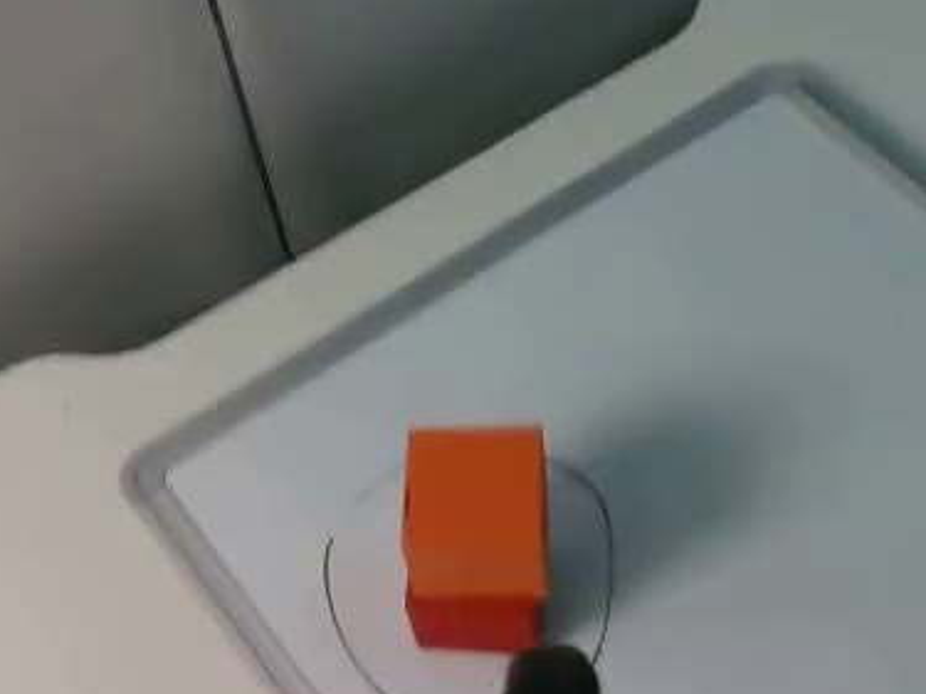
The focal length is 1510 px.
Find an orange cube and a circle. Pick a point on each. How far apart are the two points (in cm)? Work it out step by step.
Orange cube: pixel (475, 527), depth ~ 53.3 cm
Circle: pixel (448, 692), depth ~ 60.7 cm
Difference across the image ~ 7.7 cm
Depth difference = 60.7 - 53.3 = 7.4 cm
Distance = sqrt(difference across the image**2 + depth difference**2) = sqrt(7.7**2 + 7.4**2) = 10.7 cm
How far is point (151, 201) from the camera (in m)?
0.76
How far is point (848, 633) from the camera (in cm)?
60.8
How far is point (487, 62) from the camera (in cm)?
83.1
